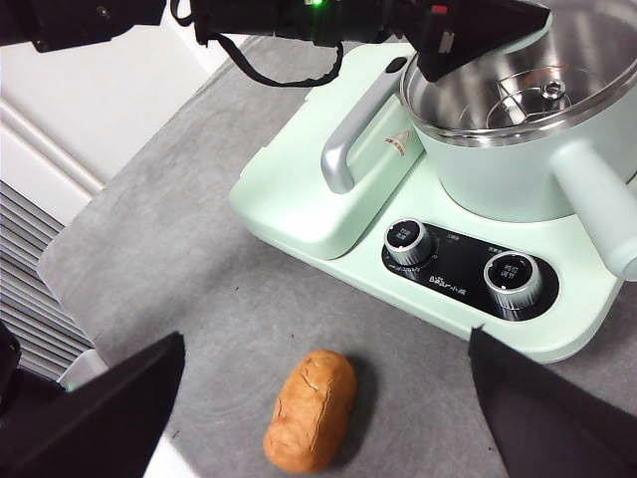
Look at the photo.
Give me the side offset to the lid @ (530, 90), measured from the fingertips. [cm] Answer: My estimate is 14.8 cm right.
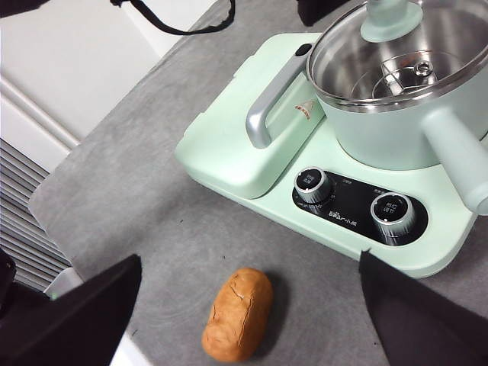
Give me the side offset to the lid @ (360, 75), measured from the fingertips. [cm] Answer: My estimate is 10.7 cm right.
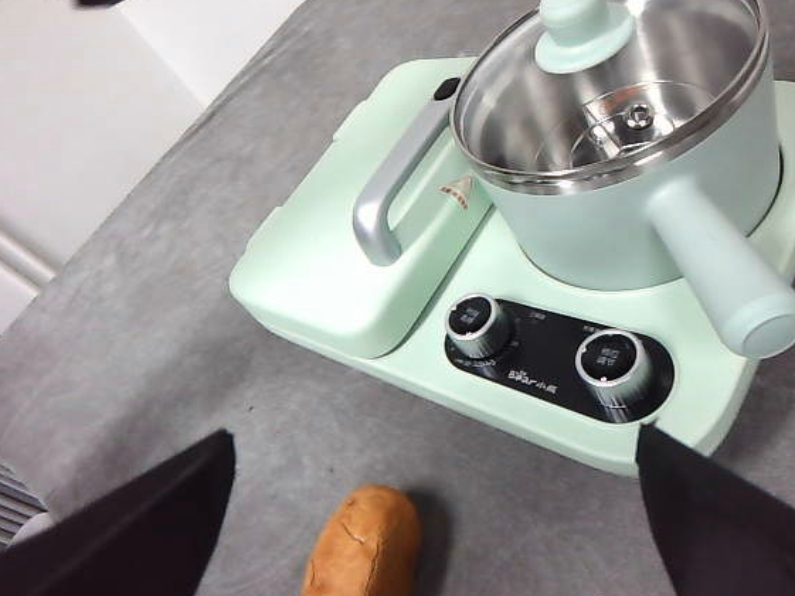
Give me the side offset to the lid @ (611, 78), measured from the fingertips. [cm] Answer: My estimate is 8.5 cm right.
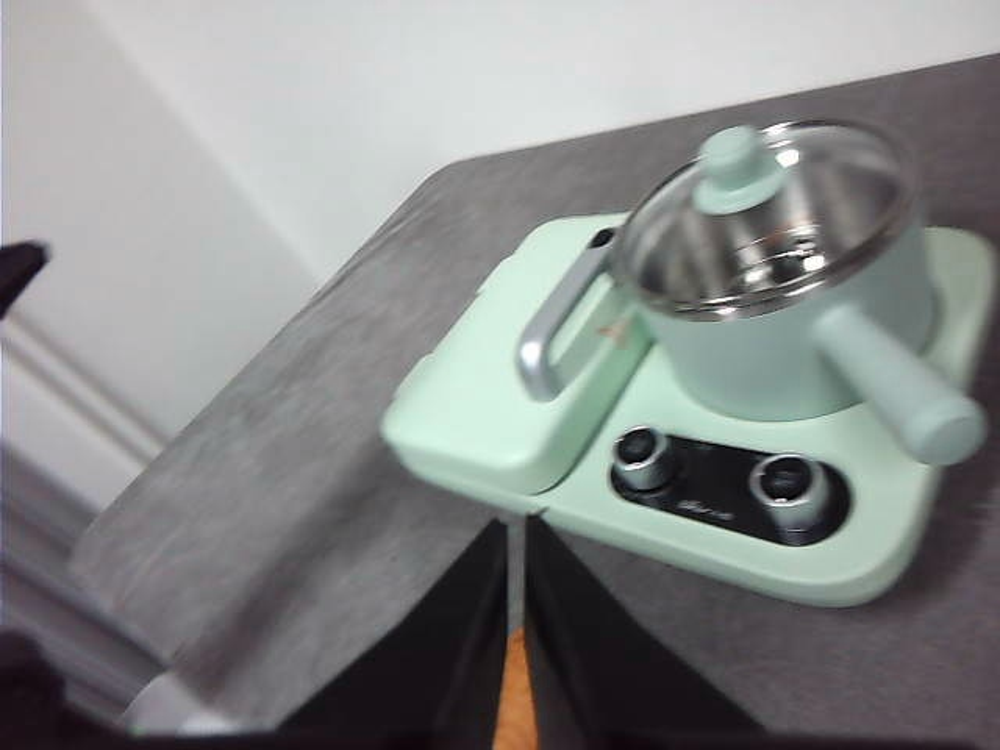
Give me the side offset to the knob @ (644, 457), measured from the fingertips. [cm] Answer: My estimate is 7.2 cm right.
